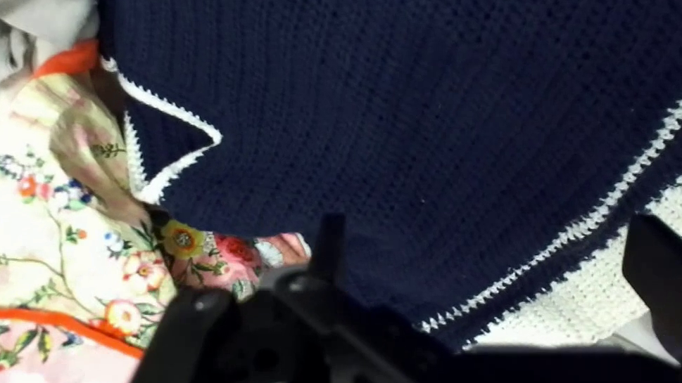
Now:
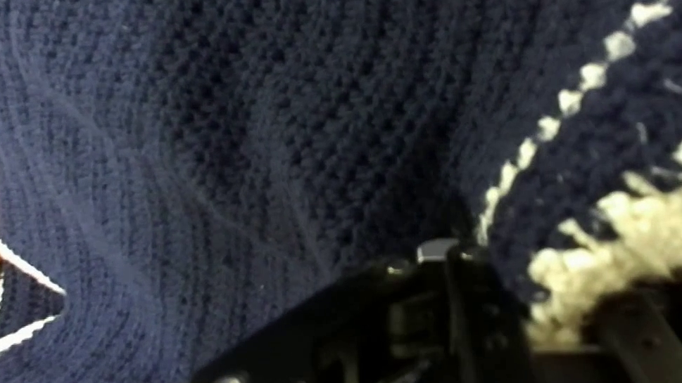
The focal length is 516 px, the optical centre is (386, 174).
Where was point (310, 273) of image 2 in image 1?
[495, 92]
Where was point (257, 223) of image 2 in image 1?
[471, 59]
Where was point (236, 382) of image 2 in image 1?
on the gripper
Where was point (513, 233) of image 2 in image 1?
on the gripper
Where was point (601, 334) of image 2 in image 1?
on the gripper
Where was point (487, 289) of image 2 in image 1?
on the gripper
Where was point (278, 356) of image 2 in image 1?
on the gripper
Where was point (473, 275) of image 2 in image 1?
on the gripper
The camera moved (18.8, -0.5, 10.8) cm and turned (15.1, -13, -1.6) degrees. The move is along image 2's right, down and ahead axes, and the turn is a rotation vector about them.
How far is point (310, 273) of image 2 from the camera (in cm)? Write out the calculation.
Same point in image 1: (495, 92)
Lens distortion: small
With the camera's turn undone = (495, 92) rotated by (-15.1, 13, 1.6) degrees = (626, 233)
Parallax in x = 626 - 310 = 316 px
Pixels from centre = 626 - 386 = 240 px
Depth = (focal length * move right - pixels from centre * move ahead) / parallax = (516 * 18.8 - 240 * 10.8) / 316 = (9700.8 - 2592) / 316 = 7108.8 / 316 = 22.5 cm
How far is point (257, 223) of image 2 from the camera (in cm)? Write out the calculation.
Same point in image 1: (471, 59)
Lens distortion: small
With the camera's turn undone = (471, 59) rotated by (-15.1, 13, 1.6) degrees = (597, 199)
Parallax in x = 597 - 257 = 340 px
Pixels from centre = 597 - 386 = 211 px
Depth = (focal length * move right - pixels from centre * move ahead) / parallax = (516 * 18.8 - 211 * 10.8) / 340 = (9700.8 - 2278.8) / 340 = 7422 / 340 = 21.8 cm
